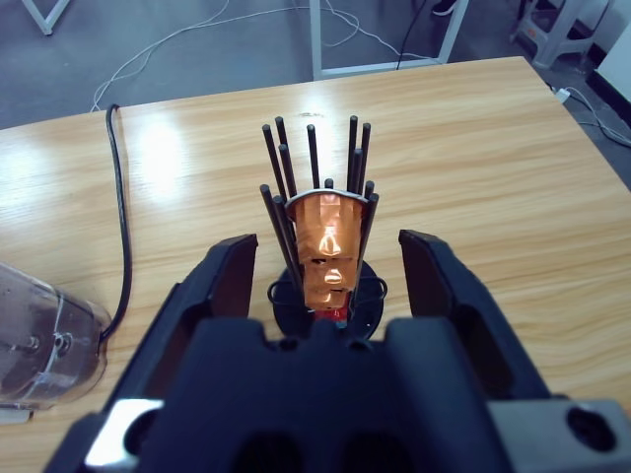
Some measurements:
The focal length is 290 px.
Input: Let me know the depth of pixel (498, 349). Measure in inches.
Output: ~2.5 in
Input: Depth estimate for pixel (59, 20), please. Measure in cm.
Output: ~207.9 cm
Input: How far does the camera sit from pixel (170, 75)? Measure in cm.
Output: ~170.4 cm
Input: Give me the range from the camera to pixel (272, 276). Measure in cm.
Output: ~31.4 cm
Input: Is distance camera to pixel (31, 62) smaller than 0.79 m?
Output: no
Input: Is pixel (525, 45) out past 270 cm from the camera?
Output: no
